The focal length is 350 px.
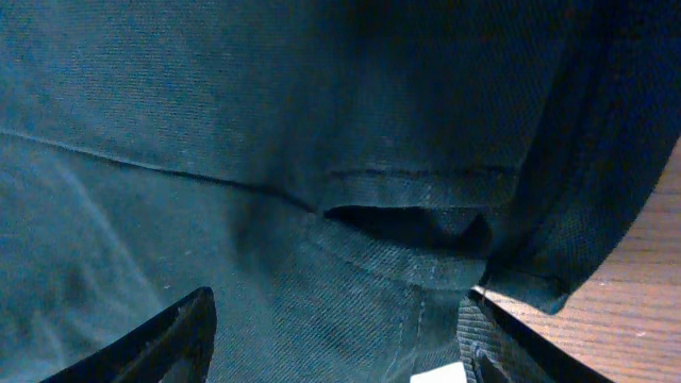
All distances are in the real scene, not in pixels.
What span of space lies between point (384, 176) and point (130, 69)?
8.5cm

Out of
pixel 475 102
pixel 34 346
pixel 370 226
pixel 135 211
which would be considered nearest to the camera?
pixel 475 102

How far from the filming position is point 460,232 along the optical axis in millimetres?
101

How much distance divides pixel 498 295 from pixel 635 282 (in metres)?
0.035

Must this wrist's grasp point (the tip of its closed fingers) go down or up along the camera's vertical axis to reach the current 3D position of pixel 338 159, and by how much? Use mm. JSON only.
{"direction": "up", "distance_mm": 44}

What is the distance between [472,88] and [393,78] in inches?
0.78

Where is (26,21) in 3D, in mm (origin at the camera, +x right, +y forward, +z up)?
(-98, 108, 53)

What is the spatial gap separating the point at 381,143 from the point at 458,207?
2.8 cm

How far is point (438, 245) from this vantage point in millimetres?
102

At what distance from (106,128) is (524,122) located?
132 mm

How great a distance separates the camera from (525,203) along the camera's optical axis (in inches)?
3.63

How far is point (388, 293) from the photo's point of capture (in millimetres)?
109

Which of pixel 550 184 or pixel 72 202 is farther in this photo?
pixel 72 202

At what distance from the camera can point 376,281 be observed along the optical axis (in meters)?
0.109

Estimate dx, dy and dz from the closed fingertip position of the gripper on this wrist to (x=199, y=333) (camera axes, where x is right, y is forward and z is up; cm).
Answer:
(-3.3, -1.1, 0.0)

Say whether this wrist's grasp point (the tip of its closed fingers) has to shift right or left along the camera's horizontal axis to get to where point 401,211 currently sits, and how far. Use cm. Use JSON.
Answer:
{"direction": "right", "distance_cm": 2.0}

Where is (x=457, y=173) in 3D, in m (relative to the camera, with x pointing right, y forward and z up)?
(0.032, 0.093, 0.004)

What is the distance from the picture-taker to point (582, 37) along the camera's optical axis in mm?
74

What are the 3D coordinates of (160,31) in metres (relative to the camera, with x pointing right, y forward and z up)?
(-0.051, 0.099, 0.046)

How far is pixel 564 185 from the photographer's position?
0.286 ft

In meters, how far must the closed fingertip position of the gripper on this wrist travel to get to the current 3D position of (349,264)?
0.020

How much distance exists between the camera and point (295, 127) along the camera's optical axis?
10.3cm

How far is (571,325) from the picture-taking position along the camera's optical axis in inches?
4.16

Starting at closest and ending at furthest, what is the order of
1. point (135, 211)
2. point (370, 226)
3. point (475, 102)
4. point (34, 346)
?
point (475, 102) → point (370, 226) → point (135, 211) → point (34, 346)

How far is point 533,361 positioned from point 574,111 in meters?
0.057

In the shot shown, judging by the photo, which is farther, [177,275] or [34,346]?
[34,346]

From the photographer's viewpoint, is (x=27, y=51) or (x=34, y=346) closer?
(x=27, y=51)
